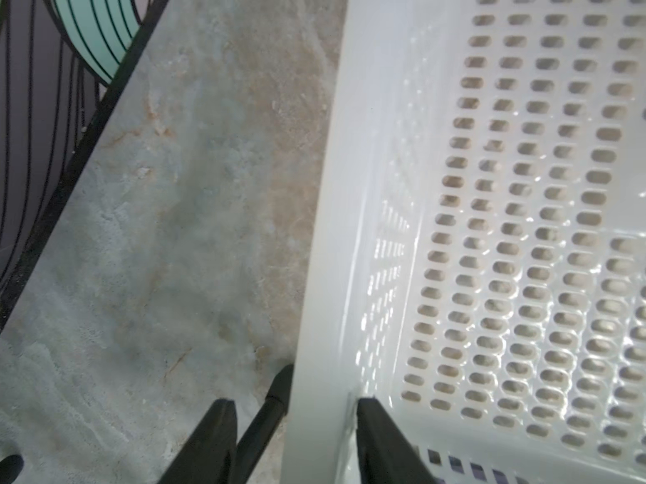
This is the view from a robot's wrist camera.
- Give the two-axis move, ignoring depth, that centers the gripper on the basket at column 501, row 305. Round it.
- Shift 10cm to the right and 0cm up.
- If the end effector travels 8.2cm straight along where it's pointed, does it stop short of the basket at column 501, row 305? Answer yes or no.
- No.
